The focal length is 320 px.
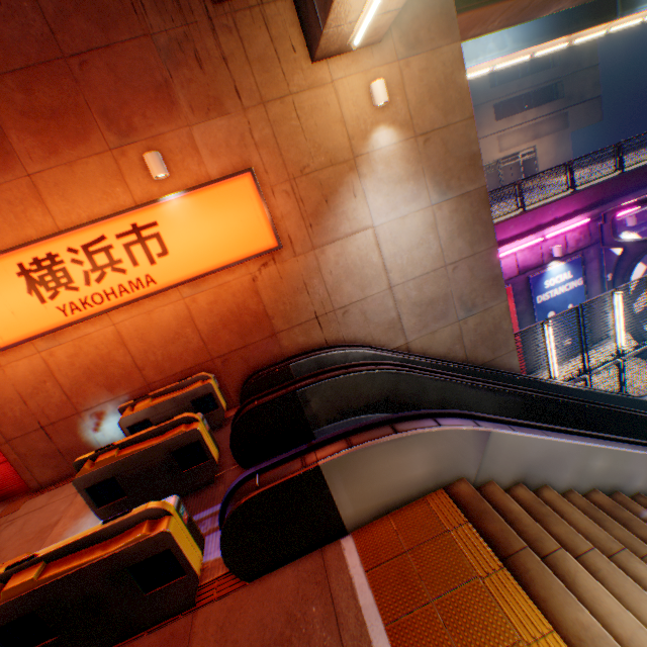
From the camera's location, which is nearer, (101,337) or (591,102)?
(101,337)

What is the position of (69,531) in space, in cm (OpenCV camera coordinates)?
(-430, 352, 548)

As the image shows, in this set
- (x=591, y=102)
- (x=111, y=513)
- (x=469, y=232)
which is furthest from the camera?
(x=591, y=102)

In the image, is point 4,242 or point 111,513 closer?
point 111,513

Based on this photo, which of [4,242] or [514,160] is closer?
[4,242]

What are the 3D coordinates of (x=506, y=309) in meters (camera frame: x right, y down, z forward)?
(4.95, -0.37, 8.73)

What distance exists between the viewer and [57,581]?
3133 mm

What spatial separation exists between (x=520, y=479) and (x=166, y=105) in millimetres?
8406

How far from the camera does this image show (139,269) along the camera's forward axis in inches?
253

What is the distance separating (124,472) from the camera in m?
5.00

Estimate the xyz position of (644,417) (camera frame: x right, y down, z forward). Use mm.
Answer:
(7166, 2088, 7223)

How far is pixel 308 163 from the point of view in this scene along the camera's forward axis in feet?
22.5

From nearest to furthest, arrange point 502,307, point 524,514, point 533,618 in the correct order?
point 533,618 → point 524,514 → point 502,307

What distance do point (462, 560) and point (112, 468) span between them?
4917 mm

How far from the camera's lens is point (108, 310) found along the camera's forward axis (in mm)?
6492

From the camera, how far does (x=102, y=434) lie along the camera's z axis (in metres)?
7.20

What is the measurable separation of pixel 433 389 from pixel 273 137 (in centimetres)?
586

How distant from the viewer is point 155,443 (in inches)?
198

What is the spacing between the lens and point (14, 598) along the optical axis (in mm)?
3080

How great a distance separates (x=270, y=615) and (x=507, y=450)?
125 inches

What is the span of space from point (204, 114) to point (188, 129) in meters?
0.43

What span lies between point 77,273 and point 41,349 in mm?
1811

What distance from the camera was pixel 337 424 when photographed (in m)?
5.58
